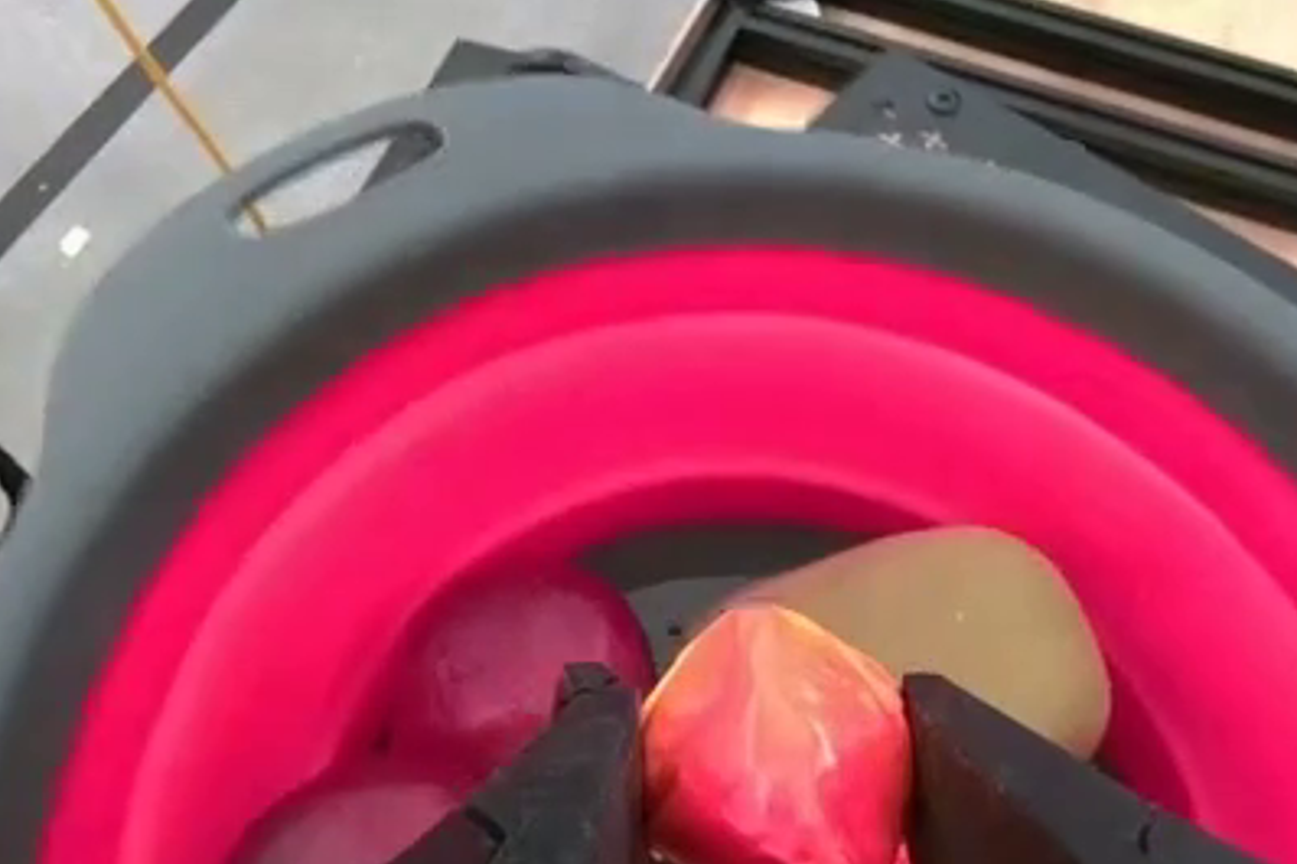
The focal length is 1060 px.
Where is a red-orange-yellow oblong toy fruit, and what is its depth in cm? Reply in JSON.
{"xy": [773, 735], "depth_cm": 9.8}
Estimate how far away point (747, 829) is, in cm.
9.5
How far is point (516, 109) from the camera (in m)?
0.164
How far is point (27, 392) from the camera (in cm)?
134.1
